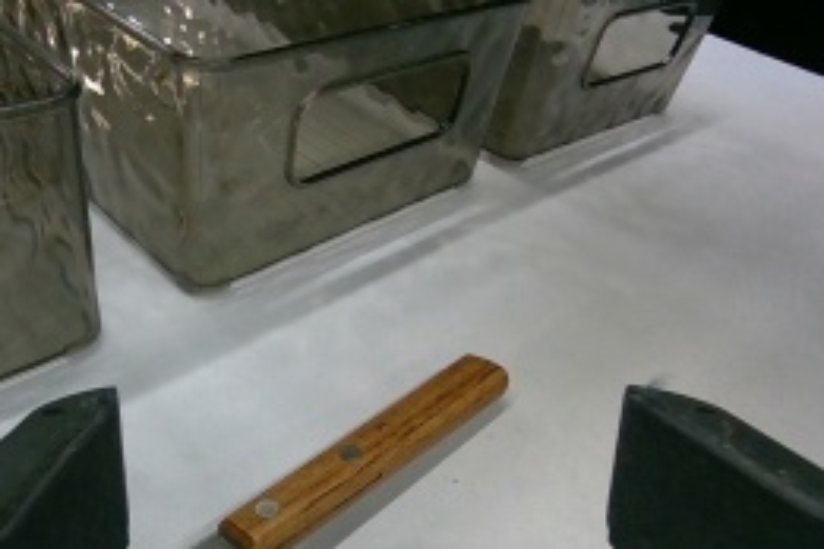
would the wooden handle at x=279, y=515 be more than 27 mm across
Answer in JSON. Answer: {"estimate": false}
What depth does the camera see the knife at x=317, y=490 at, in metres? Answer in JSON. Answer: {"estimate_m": 0.160}
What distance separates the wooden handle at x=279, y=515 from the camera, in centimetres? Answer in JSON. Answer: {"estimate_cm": 15.4}
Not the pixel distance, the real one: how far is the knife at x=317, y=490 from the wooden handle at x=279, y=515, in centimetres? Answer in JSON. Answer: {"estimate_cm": 1.2}
